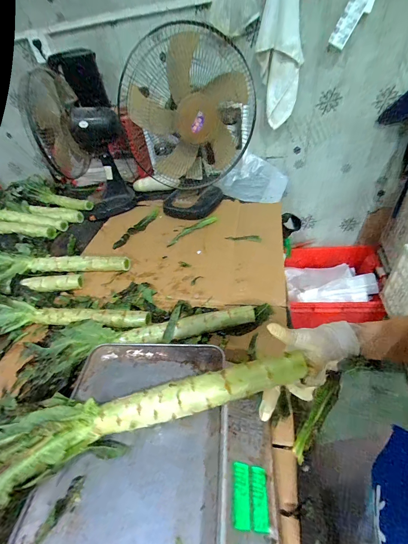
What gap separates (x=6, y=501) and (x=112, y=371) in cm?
18.7

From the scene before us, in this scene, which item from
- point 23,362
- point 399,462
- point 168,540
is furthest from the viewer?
point 23,362

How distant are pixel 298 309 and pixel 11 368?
1105mm

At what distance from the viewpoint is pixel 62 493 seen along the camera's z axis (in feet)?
1.070

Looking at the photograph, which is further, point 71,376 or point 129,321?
point 129,321

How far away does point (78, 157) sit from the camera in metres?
0.851

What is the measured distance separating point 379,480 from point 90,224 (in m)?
0.959

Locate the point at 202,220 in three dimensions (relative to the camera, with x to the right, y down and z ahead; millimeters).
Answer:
(-4, -175, 884)

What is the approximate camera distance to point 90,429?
13.31 inches

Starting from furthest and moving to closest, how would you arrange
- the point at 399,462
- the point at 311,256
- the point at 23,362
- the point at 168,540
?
1. the point at 311,256
2. the point at 23,362
3. the point at 168,540
4. the point at 399,462

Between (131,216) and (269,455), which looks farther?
(131,216)

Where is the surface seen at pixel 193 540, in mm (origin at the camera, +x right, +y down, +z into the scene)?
(-12, 296, 287)

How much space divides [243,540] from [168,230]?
0.749m

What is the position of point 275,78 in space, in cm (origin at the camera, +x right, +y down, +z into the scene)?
(20.7, -55.8, 75.4)

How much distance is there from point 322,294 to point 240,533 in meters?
1.137

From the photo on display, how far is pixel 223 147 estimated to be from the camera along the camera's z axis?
3.054 ft

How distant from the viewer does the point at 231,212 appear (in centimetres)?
91.0

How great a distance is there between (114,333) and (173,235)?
0.392 metres

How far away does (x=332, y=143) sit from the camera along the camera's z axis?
38.63 inches

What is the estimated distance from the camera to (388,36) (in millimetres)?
559

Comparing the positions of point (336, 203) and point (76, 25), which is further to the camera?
point (336, 203)

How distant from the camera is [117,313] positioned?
61.3cm

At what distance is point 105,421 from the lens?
0.341 meters
